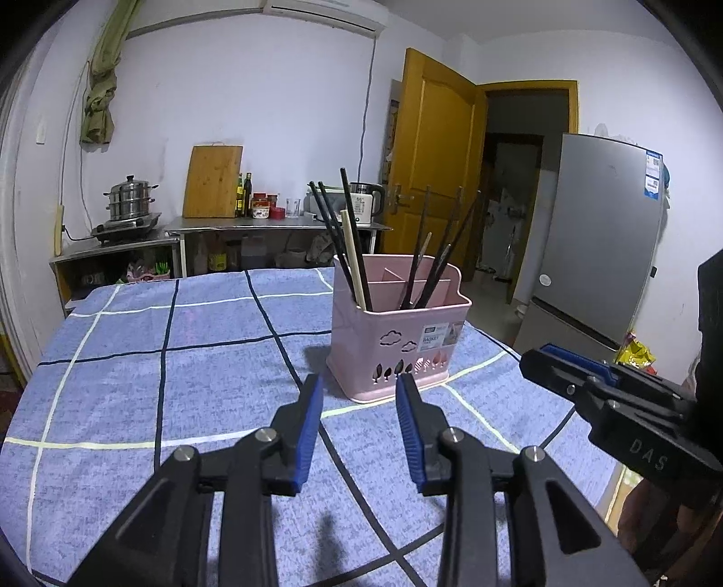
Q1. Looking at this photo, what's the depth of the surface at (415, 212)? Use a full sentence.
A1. The surface at (415, 212) sits 166.6 cm from the camera.

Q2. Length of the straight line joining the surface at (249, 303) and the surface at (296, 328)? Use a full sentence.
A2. The distance separating the surface at (249, 303) and the surface at (296, 328) is roughly 12.6 cm.

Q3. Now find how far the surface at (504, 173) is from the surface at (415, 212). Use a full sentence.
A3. distance from the surface at (415, 212) to the surface at (504, 173) is roughly 236.3 cm

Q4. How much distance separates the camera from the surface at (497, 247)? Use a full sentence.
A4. From the viewpoint of this photo, the surface at (497, 247) is 355.1 cm away.

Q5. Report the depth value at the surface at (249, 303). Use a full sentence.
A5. The surface at (249, 303) sits 47.5 cm from the camera.

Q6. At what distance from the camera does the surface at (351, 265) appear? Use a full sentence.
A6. In this image, the depth of the surface at (351, 265) is roughly 24.8 cm.

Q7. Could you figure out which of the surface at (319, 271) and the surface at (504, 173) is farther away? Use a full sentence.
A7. In terms of distance to the camera, between the surface at (319, 271) and the surface at (504, 173) the larger belongs to the surface at (504, 173).

